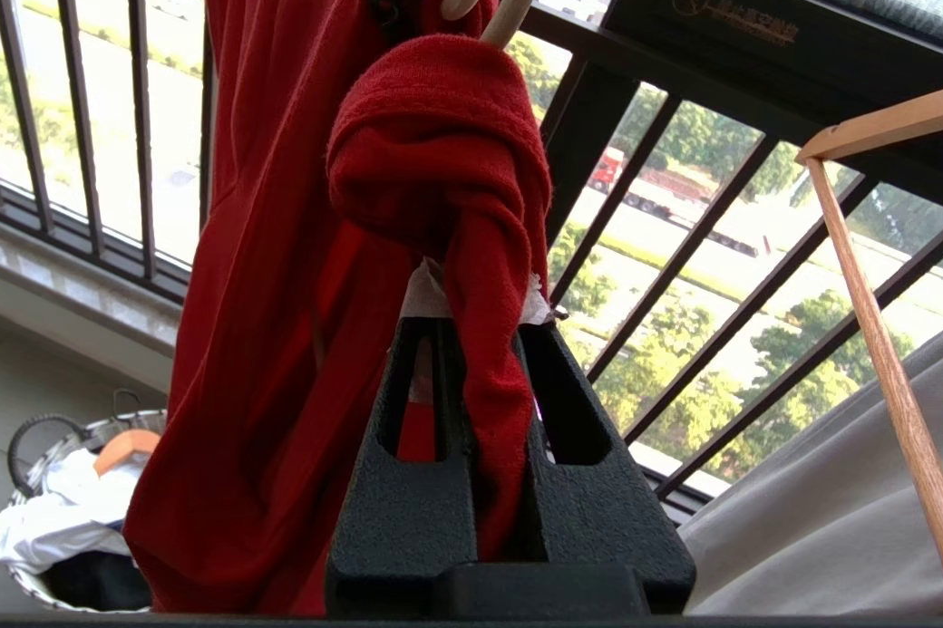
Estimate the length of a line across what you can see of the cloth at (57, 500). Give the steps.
Real size ≈ 15.9 cm
Edges: (51, 565), (61, 459)
Size in the image = √((61 − 51)² + (565 − 459)²) = 106 px
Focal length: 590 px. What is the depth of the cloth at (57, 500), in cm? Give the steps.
Distance from the camera = focal length × real size / size in the image = 590 × 15.9 / 106 = 88.5 cm
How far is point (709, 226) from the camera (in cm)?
76.2
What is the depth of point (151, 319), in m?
1.22
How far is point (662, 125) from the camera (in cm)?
70.8
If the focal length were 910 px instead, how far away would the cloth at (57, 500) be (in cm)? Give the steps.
Distance from the camera = focal length × real size / size in the image = 910 × 15.9 / 106 = 136.5 cm
